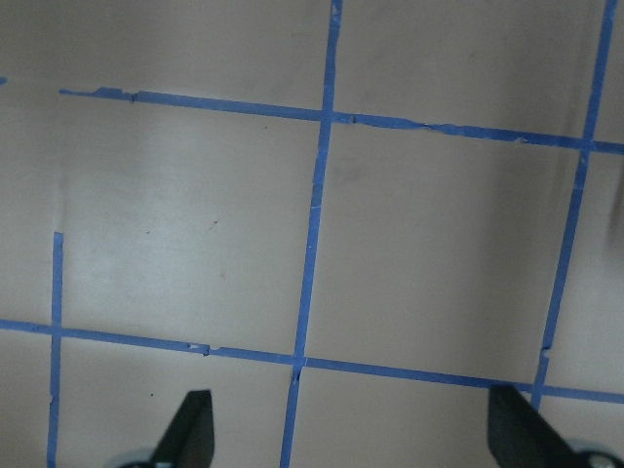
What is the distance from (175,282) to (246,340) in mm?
91

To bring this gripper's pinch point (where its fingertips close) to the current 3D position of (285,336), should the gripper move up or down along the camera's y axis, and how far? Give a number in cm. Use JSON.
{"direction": "down", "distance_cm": 4.5}

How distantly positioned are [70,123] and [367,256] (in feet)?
1.004

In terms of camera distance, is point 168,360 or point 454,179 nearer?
point 454,179

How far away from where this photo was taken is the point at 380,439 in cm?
45.9

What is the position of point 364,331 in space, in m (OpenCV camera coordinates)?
(0.046, 0.098, 0.443)

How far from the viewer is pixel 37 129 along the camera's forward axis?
423mm

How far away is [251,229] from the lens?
16.98 inches

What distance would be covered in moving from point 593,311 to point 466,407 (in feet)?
0.504

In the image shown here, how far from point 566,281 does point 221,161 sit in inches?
13.63

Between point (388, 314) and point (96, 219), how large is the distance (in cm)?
29.7

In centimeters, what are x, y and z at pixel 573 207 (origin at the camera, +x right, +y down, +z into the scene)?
(23.8, -2.2, 41.8)

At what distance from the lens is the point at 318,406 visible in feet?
1.494

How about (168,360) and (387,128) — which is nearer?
(387,128)

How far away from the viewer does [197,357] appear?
452 mm

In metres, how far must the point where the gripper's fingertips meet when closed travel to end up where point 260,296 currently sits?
0.289

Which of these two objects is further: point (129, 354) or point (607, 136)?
point (129, 354)

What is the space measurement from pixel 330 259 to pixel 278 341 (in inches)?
3.84

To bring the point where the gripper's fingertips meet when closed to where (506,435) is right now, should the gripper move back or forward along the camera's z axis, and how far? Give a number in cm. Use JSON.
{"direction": "back", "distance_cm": 2.8}

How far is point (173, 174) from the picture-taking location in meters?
0.426

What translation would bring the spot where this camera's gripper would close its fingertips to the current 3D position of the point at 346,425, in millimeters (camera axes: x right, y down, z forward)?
(19, 138, 298)

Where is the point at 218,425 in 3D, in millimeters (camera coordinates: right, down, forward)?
(-101, 200, 462)

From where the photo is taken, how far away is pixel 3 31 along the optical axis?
411 millimetres

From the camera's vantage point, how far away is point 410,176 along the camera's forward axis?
419 mm

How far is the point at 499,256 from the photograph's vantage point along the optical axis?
427mm
